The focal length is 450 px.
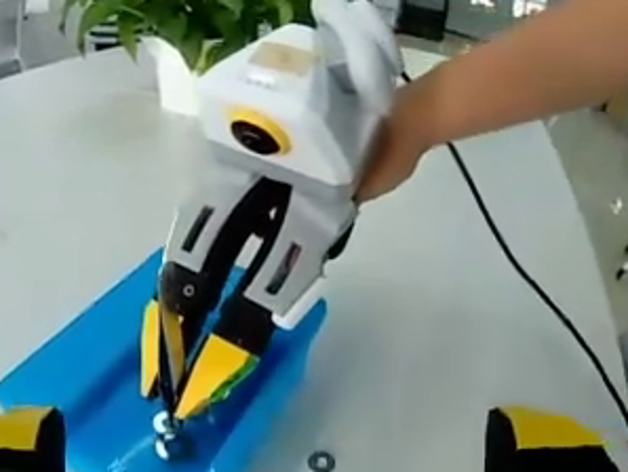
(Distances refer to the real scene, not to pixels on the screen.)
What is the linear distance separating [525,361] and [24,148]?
640mm

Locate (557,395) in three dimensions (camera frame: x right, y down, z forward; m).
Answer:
(0.186, 0.121, 0.286)

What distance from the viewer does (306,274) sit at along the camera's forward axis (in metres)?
0.204

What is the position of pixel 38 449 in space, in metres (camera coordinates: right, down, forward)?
(-0.059, 0.048, 0.076)

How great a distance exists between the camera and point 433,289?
381mm

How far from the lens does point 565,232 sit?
0.500 m

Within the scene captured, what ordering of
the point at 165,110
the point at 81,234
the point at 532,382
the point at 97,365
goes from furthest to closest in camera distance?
the point at 165,110 → the point at 81,234 → the point at 532,382 → the point at 97,365

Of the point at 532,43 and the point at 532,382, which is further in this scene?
the point at 532,382

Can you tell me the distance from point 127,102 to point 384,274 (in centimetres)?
56.6

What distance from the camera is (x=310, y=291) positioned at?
0.204 metres

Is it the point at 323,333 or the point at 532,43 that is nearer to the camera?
the point at 532,43

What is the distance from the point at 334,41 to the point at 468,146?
0.599 m

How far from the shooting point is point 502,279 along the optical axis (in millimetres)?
405

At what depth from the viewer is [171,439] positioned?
0.222 meters

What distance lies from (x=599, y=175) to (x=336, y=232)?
11.608ft

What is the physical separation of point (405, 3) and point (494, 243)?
20.048ft

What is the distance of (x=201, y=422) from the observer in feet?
0.788

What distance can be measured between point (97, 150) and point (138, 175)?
99 millimetres

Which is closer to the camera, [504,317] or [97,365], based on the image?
[97,365]

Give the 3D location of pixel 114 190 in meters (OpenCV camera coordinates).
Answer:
(-0.217, -0.049, 0.452)

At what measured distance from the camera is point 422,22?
556.6 cm

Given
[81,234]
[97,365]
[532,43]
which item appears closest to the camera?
[532,43]

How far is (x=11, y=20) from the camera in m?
1.780
